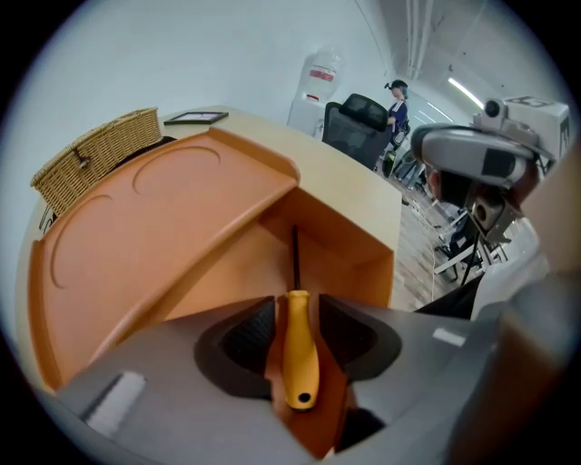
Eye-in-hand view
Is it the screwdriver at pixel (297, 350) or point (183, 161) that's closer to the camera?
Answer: The screwdriver at pixel (297, 350)
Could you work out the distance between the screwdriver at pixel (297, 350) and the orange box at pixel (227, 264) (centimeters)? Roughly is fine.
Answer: Approx. 9 cm
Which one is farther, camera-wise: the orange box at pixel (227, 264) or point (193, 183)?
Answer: The orange box at pixel (227, 264)
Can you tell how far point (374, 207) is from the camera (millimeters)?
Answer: Approx. 256 mm
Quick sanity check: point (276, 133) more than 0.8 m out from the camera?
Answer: No
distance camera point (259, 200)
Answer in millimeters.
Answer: Approx. 92 mm
